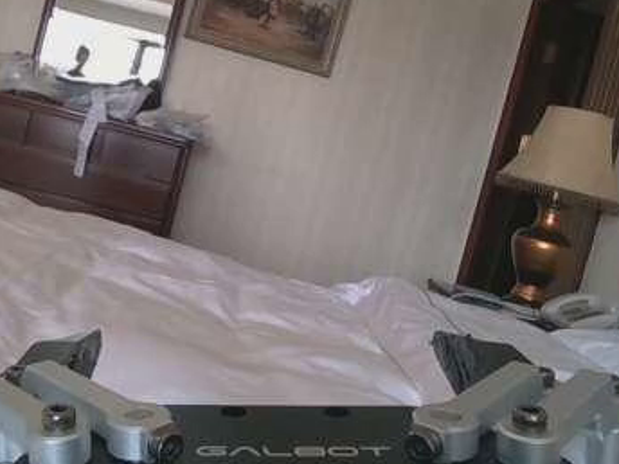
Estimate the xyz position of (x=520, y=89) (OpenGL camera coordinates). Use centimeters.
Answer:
(112.1, 77.0, -383.9)

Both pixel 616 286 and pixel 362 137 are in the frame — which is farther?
pixel 362 137

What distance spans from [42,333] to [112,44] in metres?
3.035

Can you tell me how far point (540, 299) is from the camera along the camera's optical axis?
2676mm

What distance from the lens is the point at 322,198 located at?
12.797 feet

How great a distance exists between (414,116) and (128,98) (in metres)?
1.574

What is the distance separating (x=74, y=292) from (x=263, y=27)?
2913 millimetres

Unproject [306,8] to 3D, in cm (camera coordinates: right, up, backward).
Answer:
(-1.5, 121.3, -374.4)

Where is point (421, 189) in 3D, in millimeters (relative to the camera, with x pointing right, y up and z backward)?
(613, 240, -3970)

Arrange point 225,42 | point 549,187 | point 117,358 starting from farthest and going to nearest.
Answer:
point 225,42 > point 549,187 > point 117,358

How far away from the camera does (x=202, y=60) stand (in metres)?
3.712

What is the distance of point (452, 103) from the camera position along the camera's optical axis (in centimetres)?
393.2

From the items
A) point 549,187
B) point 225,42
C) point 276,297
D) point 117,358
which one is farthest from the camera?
point 225,42

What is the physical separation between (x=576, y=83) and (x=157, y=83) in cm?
219.7

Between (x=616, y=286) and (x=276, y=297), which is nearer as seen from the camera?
(x=276, y=297)

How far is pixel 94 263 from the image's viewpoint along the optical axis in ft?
4.375

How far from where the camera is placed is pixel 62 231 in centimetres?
153.0

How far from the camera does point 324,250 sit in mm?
3937

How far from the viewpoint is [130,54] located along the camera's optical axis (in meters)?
3.603

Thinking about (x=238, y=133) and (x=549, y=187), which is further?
(x=238, y=133)

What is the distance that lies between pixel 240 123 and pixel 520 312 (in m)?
1.928

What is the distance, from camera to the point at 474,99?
12.943 feet

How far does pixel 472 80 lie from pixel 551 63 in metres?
0.407
